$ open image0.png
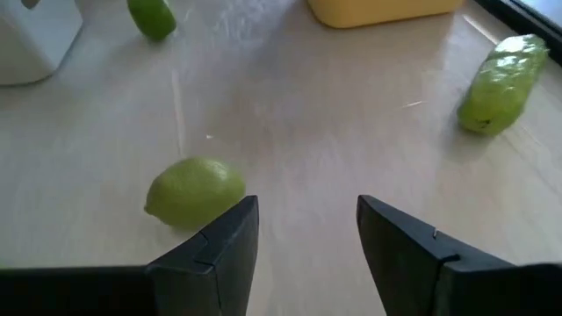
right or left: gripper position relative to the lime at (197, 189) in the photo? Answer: right
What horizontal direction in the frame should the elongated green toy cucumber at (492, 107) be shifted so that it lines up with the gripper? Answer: left
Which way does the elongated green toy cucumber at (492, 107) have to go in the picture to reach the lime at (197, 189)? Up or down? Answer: down
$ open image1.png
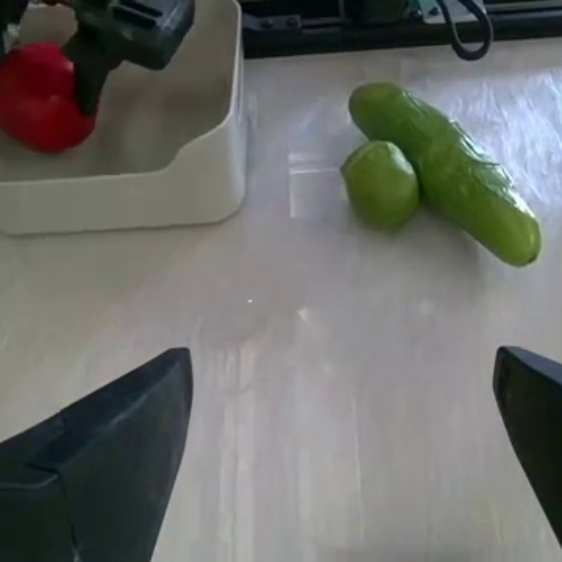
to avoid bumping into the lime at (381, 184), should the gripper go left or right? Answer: left
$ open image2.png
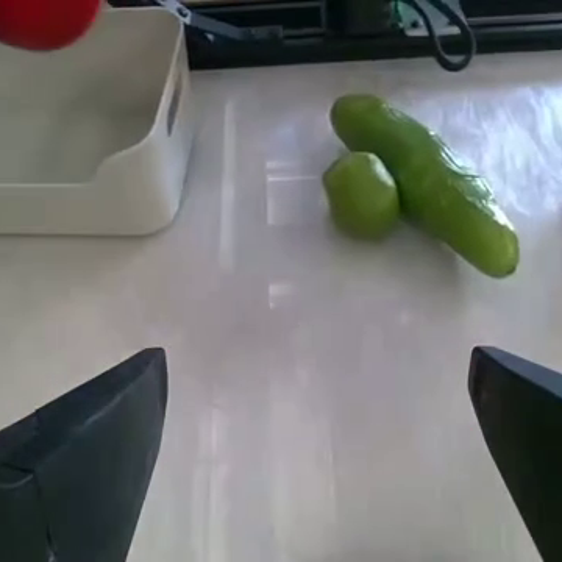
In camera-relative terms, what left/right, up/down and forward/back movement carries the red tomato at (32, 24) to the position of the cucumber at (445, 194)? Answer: right by 209mm, then down by 64mm, then forward by 72mm
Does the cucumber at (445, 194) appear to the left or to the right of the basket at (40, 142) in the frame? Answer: right
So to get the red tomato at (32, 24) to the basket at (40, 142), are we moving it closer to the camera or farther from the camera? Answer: farther
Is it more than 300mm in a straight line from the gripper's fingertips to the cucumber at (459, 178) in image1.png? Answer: no
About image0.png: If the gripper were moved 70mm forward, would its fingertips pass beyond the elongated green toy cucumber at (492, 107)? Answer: no
